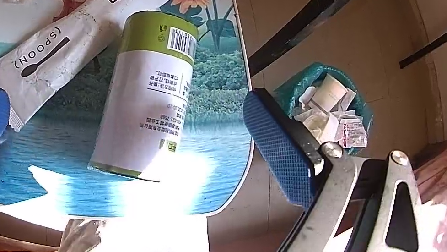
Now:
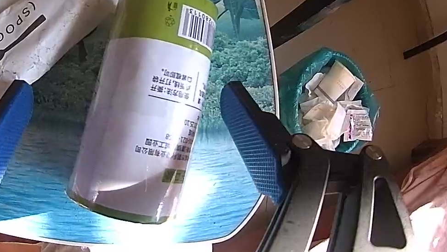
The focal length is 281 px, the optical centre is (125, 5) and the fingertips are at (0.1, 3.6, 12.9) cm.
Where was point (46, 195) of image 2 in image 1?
[70, 178]
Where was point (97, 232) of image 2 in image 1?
[111, 208]
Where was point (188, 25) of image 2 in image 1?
[174, 41]
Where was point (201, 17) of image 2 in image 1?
[184, 35]
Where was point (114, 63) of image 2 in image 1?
[122, 69]
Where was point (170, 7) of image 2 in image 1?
[162, 29]
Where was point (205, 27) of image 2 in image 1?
[187, 42]
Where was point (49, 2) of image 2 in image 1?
[71, 27]
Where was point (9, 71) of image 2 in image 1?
[42, 79]
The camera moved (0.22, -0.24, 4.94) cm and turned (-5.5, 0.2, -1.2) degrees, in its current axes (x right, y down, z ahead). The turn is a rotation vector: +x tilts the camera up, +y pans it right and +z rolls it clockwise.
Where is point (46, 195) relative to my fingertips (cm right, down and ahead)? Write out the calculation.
Same point in image 1: (70, 178)
Lens distortion: too large to triangulate
Depth by eye ~ 11.9 cm
Right of the camera ~ -4.1 cm
Down from the camera ~ 10.0 cm
Offset = (right, down, depth) - fingertips = (-4.1, 10.0, 11.9) - (0.1, 3.6, 12.9) = (-4.2, 6.4, -1.0) cm
Between the fingers? no
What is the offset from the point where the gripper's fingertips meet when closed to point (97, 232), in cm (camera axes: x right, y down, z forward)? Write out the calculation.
Same point in image 1: (111, 208)
Lens distortion: too large to triangulate
Depth by eye ~ 11.1 cm
Right of the camera ~ -1.5 cm
Down from the camera ~ 11.9 cm
Offset = (right, down, depth) - fingertips = (-1.5, 11.9, 11.1) - (0.1, 3.6, 12.9) = (-1.6, 8.3, -1.8) cm
Between the fingers? no
